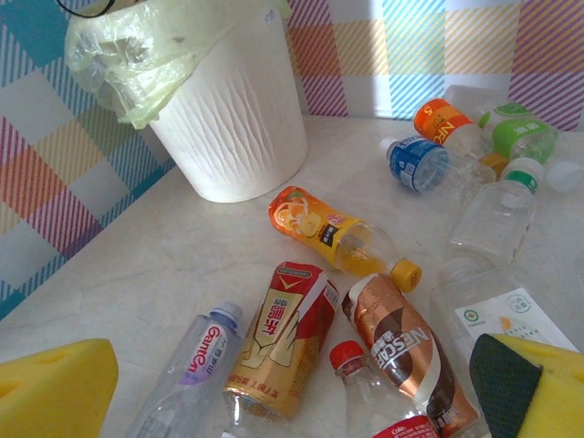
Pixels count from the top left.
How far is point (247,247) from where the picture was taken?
0.503 m.
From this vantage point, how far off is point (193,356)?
0.341 m.
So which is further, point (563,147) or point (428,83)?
Point (428,83).
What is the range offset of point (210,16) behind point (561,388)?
0.327 m.
